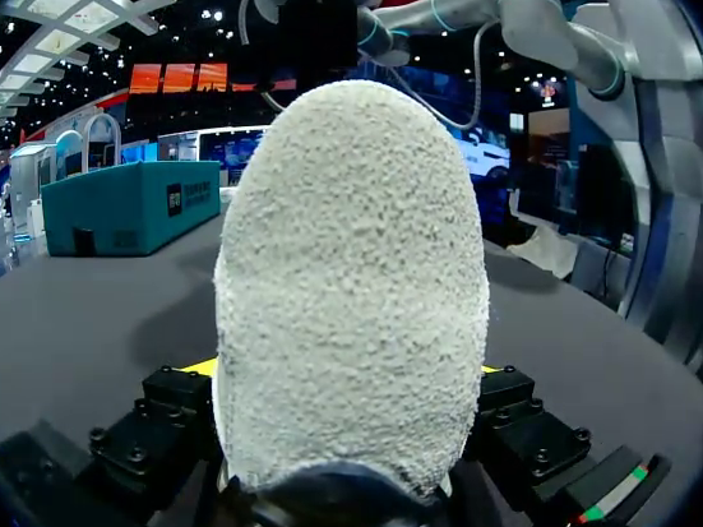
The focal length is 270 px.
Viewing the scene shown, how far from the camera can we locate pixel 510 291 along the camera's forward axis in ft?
0.901

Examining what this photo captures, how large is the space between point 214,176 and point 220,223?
14.8 cm

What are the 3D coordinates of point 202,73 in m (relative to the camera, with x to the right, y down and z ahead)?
(-3.053, -3.878, 3.868)

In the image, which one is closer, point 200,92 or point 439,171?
point 439,171

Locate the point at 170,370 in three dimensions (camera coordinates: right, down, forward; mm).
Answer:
(-59, 35, 68)

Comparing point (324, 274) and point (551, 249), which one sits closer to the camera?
point (324, 274)

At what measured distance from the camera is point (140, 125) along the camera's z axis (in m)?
3.812

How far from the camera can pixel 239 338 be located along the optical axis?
52 mm

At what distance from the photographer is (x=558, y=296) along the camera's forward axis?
261mm

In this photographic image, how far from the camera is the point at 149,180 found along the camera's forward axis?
306 millimetres

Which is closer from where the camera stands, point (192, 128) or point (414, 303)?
point (414, 303)

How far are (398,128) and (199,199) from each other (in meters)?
0.575

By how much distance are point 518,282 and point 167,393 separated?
36.3 centimetres

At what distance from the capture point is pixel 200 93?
4.054m

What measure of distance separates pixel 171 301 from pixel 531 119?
5.554 metres

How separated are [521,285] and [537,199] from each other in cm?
442.9

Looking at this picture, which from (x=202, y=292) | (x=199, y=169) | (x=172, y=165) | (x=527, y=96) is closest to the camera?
(x=202, y=292)

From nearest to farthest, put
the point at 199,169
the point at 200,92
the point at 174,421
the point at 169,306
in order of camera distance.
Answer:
the point at 174,421
the point at 169,306
the point at 199,169
the point at 200,92

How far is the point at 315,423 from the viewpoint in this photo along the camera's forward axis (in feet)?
0.156

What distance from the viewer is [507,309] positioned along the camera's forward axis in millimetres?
236

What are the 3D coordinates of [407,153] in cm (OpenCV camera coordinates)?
(1.2, -2.4, 5.4)

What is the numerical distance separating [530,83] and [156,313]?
19.659 feet

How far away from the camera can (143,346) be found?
14.7 centimetres
